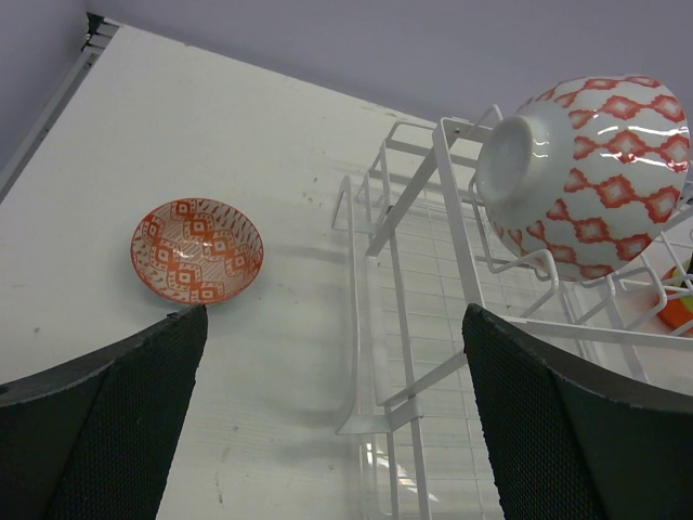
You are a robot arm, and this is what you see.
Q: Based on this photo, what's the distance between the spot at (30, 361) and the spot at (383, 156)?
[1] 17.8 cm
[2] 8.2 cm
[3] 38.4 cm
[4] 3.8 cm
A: 3
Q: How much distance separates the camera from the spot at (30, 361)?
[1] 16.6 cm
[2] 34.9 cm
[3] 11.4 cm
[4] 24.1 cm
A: 2
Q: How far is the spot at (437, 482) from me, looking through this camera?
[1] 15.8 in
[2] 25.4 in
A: 1
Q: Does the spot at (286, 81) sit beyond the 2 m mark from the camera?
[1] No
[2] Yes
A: 1
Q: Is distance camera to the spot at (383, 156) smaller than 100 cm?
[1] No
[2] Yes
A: 2
